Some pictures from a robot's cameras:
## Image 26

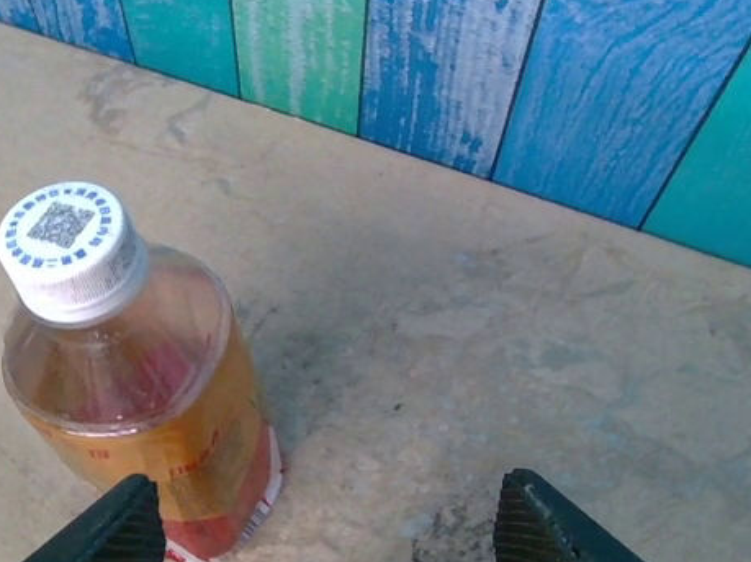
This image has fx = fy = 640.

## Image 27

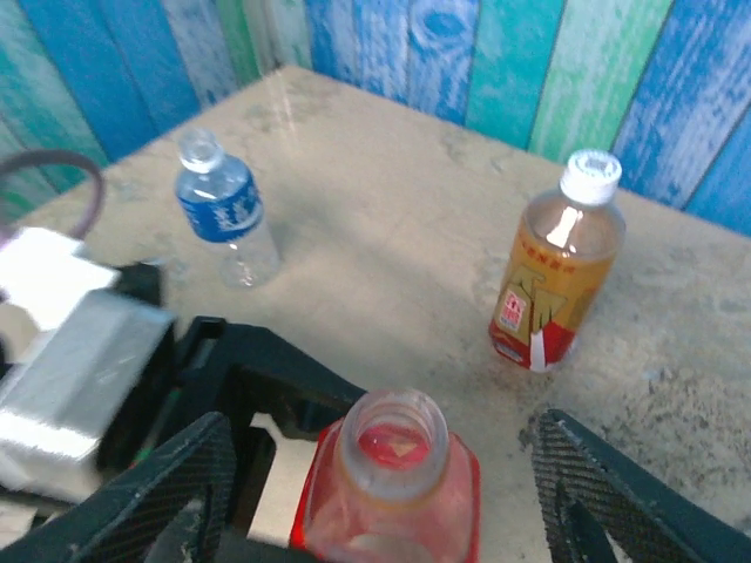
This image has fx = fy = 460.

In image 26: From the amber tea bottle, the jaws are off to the right as seen in the photo.
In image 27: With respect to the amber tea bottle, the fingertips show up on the left side of the frame.
